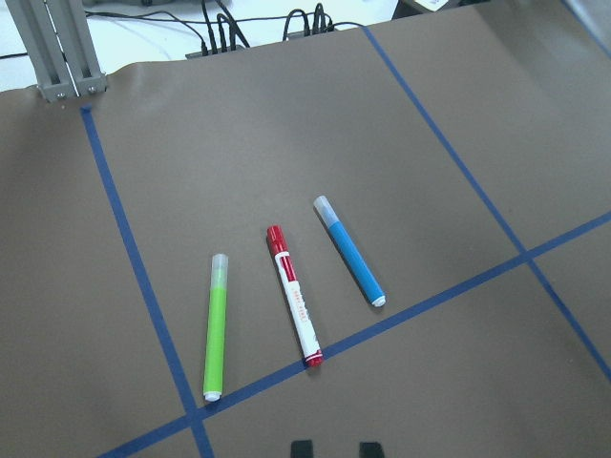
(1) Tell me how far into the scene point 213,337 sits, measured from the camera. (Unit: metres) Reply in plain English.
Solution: Its depth is about 0.397 m.
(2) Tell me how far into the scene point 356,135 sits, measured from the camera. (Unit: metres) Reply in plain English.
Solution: Its depth is about 0.554 m.
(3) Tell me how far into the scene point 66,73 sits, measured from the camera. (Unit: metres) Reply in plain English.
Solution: Its depth is about 0.475 m.
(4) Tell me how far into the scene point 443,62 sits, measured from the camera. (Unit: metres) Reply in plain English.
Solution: Its depth is about 0.650 m.
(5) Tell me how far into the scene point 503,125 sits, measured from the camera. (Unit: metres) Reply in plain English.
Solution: Its depth is about 0.608 m.
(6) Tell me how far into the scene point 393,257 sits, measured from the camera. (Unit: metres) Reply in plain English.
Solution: Its depth is about 0.479 m.
